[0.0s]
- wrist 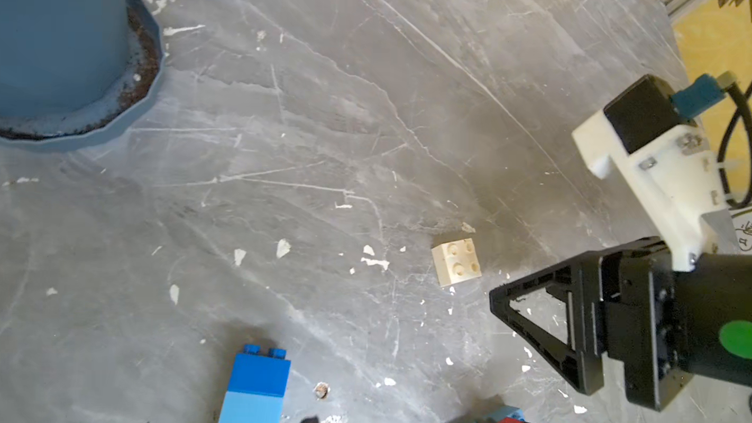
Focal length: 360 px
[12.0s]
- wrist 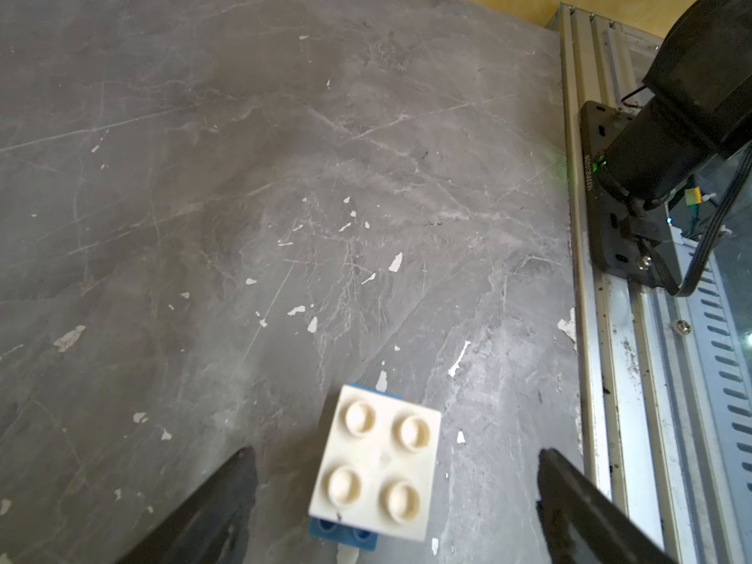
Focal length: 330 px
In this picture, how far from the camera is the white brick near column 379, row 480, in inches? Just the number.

3.5

